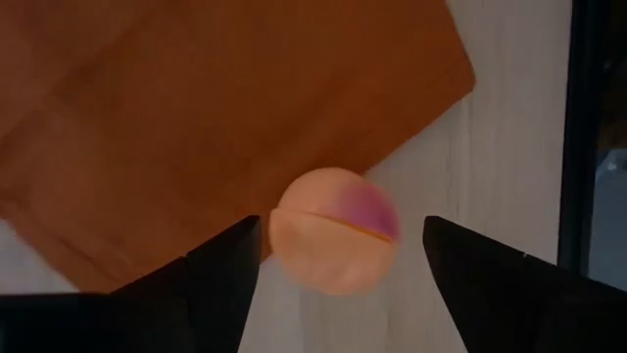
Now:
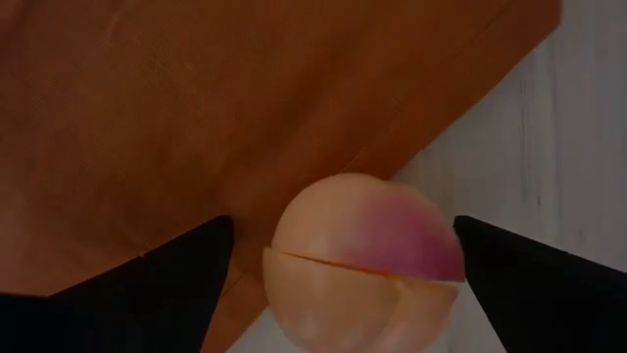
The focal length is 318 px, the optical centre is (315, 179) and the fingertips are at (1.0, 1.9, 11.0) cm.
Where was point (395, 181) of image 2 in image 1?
[365, 176]
